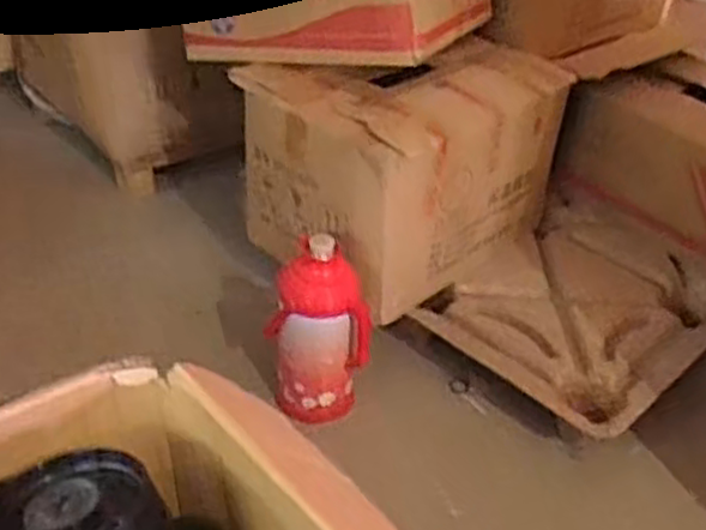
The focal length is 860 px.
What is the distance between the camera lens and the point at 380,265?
5.326 feet

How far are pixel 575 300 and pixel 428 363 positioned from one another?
1.205 feet

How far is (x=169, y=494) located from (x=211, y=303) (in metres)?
0.936

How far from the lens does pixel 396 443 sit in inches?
65.11

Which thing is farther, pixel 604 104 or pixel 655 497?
pixel 604 104

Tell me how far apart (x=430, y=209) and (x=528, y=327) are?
380 millimetres

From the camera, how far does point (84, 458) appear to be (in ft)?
2.506

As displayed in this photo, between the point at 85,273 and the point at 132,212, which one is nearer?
the point at 85,273

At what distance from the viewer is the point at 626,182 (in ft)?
6.623

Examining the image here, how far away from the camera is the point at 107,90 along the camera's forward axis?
2.092 metres

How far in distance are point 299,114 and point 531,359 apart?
67.6cm

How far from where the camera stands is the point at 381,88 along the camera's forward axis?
172.2 centimetres

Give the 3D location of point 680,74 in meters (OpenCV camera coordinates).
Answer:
(0.798, -0.464, 2.059)

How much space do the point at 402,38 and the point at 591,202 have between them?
68.2 cm

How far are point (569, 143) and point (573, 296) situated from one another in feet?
1.309

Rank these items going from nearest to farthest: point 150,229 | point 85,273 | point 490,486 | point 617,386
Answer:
point 490,486 → point 617,386 → point 85,273 → point 150,229

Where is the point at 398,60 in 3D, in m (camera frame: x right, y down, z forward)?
(0.088, -0.396, 1.663)

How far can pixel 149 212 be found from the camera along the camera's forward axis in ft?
7.195

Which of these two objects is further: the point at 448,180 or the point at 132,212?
the point at 132,212

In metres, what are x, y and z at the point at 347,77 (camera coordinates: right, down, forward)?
(-0.012, -0.376, 1.724)

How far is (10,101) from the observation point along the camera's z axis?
252.5 cm

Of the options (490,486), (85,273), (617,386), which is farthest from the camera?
(85,273)

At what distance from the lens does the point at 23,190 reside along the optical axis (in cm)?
259.5
